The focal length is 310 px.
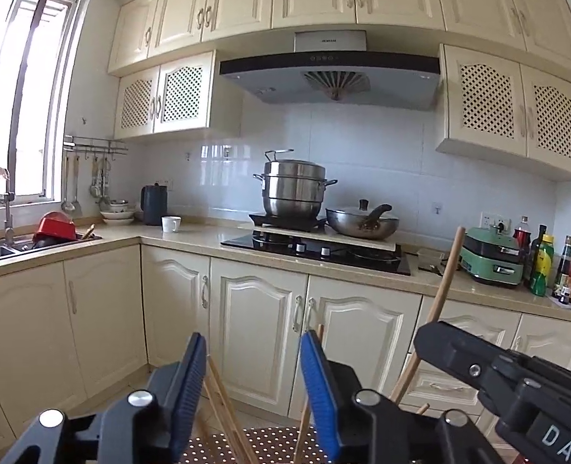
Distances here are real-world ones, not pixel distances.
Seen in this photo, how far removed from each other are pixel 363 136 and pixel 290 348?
987 mm

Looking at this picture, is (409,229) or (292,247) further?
(409,229)

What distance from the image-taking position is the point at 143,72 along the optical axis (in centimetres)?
142.0

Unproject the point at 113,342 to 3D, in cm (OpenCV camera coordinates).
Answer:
(-73.9, 46.7, 109.9)

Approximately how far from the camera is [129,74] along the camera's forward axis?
1.46m

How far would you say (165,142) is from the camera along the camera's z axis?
1.70 m

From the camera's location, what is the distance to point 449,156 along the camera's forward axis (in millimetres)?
1244

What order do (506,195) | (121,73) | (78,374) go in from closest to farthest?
1. (78,374)
2. (506,195)
3. (121,73)

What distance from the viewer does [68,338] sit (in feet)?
2.90

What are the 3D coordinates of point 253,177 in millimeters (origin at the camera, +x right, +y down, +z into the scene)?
(-162, -280, 1548)

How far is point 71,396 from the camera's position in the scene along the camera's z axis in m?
0.87

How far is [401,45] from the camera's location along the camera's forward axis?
3.389 ft

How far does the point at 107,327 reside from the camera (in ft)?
3.50

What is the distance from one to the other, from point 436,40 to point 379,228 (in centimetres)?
81.1

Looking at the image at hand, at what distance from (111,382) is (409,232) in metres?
1.54

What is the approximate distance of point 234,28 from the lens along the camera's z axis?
110.4cm

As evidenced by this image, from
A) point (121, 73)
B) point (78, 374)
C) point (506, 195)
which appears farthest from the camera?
point (121, 73)

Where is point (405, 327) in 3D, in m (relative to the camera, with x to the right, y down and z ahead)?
(0.385, 0.290, 0.877)

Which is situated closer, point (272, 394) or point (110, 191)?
point (272, 394)

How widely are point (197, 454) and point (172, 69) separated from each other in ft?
5.29

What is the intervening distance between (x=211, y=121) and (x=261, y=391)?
1.19 m

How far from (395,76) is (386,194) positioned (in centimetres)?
56.5

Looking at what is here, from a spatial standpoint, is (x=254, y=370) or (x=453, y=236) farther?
(x=453, y=236)
